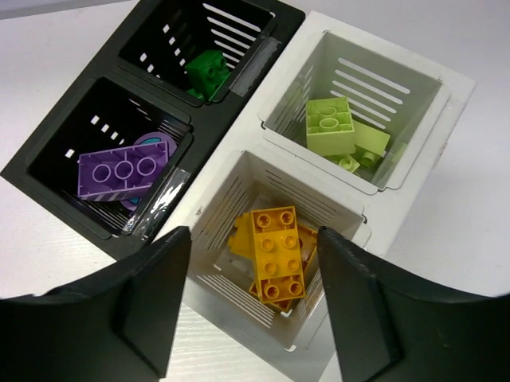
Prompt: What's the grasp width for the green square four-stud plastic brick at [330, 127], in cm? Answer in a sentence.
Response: Measured across, the green square four-stud plastic brick at [330, 127] comes to 3.1 centimeters.

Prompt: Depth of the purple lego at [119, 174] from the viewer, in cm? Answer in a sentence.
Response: The purple lego at [119, 174] lies at roughly 21.2 centimeters from the camera.

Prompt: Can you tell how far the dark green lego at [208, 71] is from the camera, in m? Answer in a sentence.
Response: In this image, the depth of the dark green lego at [208, 71] is roughly 0.264 meters.

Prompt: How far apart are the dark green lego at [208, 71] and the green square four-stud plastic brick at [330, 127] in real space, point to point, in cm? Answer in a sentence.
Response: The 3D distance between the dark green lego at [208, 71] and the green square four-stud plastic brick at [330, 127] comes to 11.6 centimeters.

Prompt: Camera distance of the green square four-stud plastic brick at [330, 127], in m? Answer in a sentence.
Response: The z-distance from the camera to the green square four-stud plastic brick at [330, 127] is 0.219 meters.

